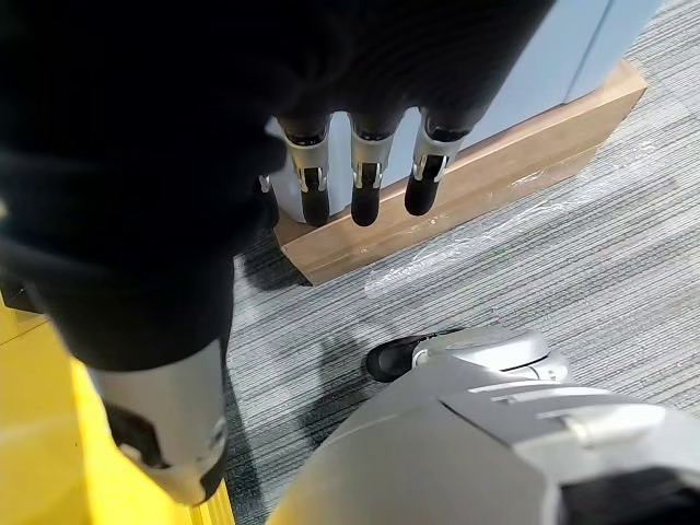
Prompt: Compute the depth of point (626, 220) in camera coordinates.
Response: 21.0 inches.

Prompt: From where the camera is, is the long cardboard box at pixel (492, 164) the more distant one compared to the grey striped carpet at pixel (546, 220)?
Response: Nope.

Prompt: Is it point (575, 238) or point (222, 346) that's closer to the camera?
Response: I'd say point (222, 346).

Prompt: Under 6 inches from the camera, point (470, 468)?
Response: Yep.

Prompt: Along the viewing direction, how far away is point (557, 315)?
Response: Maybe 20.2 inches.

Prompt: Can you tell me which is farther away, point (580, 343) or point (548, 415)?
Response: The farther one is point (580, 343).

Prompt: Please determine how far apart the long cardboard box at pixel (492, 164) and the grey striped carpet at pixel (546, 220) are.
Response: Just about 7.4 inches.

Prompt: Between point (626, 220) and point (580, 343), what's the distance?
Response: 8.7 inches

